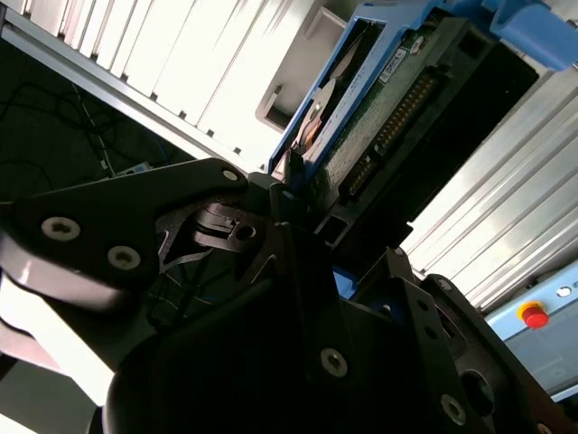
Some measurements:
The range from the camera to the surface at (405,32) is 12.4 cm.
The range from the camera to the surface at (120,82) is 42.4 cm.
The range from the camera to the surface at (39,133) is 132.1 cm.
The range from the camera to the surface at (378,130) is 11.4 cm.
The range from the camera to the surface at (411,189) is 11.6 cm.
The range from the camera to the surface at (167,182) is 9.5 cm.
